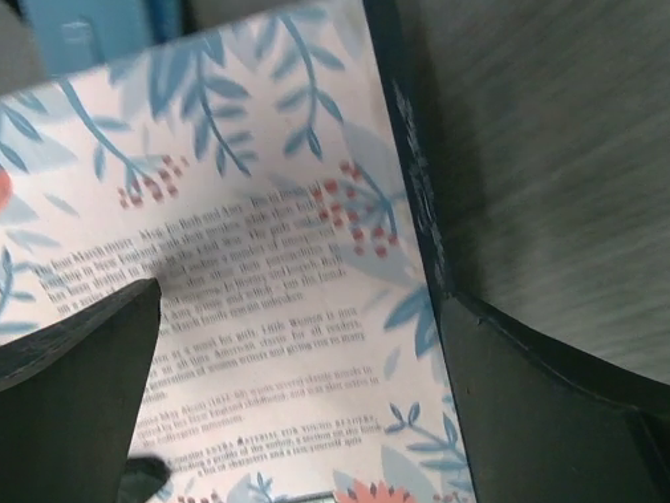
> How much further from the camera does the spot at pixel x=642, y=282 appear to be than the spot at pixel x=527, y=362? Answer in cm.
6.4 centimeters.
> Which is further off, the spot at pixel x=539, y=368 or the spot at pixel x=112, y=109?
The spot at pixel x=112, y=109.
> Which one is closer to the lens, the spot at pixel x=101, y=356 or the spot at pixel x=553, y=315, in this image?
The spot at pixel x=101, y=356.
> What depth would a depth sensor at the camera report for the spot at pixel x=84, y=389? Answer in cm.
9.9 centimeters.
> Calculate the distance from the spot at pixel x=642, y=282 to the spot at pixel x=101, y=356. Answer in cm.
14.8 centimeters.
